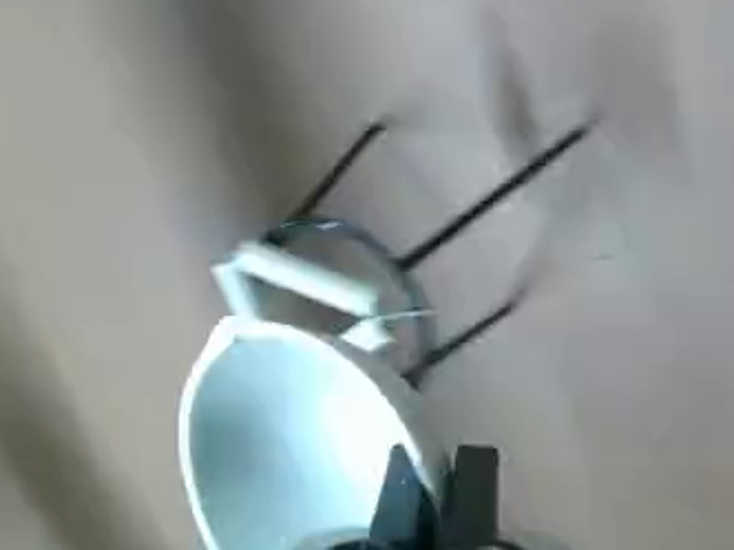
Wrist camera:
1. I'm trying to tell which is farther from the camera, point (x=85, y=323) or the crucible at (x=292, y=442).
point (x=85, y=323)
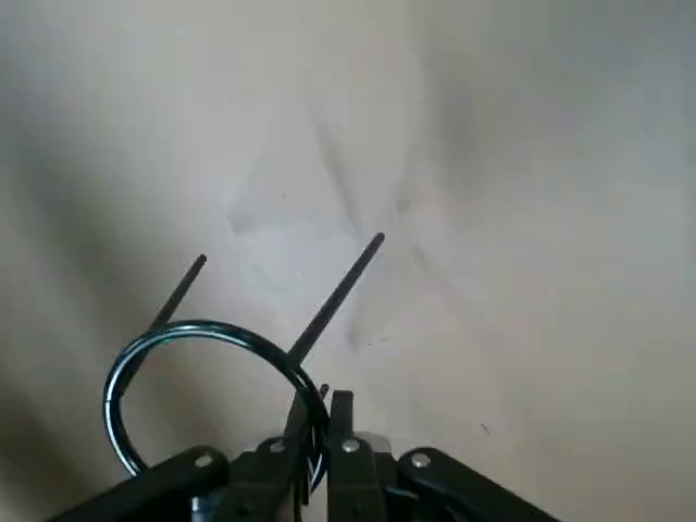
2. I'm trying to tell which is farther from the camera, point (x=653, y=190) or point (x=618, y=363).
point (x=618, y=363)
